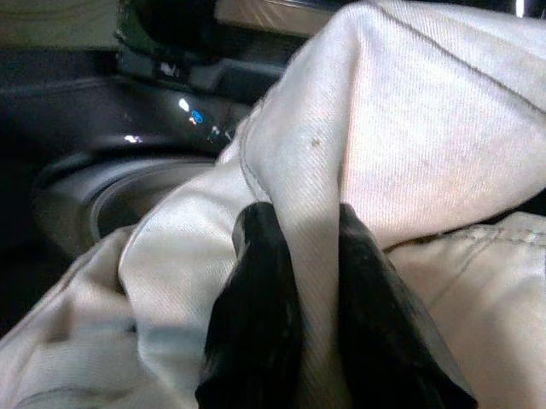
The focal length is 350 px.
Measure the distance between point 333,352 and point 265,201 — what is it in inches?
1.46

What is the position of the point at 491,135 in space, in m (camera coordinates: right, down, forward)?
(0.059, -0.017, 0.093)

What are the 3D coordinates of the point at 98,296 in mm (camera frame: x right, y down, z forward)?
(-51, 29, 102)

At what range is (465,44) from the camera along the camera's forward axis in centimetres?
9.1

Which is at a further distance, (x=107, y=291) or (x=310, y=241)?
(x=107, y=291)

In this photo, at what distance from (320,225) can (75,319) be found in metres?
0.076

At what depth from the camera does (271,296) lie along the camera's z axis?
0.060 metres

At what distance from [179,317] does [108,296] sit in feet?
0.080

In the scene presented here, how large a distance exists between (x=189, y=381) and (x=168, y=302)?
0.071 ft

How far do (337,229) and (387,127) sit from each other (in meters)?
0.041

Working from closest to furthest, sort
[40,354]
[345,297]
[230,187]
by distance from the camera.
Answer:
[345,297]
[40,354]
[230,187]

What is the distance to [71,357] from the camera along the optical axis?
0.087 meters

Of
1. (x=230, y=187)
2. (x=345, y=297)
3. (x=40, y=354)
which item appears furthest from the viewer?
(x=230, y=187)

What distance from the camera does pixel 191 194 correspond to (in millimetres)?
129

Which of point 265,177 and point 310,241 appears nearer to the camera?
point 310,241

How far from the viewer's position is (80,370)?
0.279 feet

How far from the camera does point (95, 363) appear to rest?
8.7 cm

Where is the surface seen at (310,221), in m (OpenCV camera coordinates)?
(0.007, 0.004, 0.069)

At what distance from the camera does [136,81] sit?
47.6 centimetres

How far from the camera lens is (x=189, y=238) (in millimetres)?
115

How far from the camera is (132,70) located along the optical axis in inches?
18.62

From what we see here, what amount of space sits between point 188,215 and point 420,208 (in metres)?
0.076

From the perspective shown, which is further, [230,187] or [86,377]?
[230,187]
